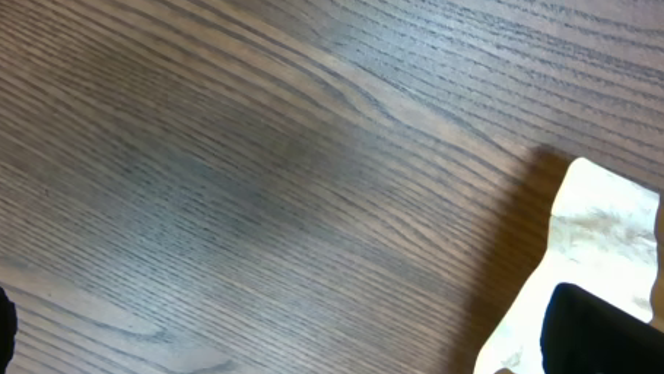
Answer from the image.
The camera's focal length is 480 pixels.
At what distance from the camera does the beige snack pouch appear in cm? No need to be exact.
21
Is the gripper more to the left than the beige snack pouch is?
yep
